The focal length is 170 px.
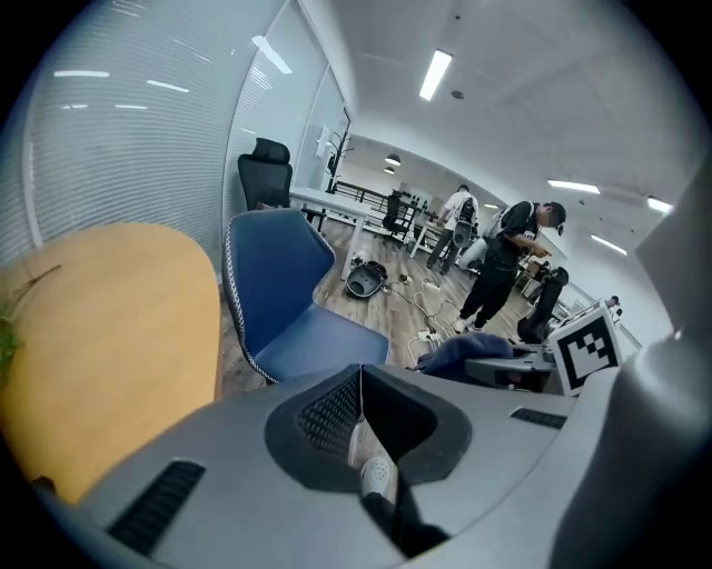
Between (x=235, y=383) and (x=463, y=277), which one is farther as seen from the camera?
(x=463, y=277)

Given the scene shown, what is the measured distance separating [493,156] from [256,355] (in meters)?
5.26

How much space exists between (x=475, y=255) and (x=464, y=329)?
0.82 meters

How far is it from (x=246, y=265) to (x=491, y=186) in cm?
510.7

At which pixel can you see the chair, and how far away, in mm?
(295, 323), 595 mm

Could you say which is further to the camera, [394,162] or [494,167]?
[394,162]

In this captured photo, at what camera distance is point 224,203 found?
3.058 feet

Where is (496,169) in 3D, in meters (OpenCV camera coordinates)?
(3.358, -2.749, 2.857)

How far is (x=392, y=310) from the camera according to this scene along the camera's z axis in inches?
62.94

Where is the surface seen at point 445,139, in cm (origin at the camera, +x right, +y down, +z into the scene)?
(196.6, -320.2, 277.4)

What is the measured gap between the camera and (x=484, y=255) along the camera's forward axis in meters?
1.45

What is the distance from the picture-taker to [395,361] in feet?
3.57

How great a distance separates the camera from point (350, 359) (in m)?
0.55

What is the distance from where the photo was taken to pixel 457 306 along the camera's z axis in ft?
6.96

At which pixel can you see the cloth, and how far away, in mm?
(473,355), 185 mm

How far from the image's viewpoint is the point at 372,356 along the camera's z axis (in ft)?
1.92

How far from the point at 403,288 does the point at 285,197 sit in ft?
5.38

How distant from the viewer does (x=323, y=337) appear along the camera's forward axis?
589 mm
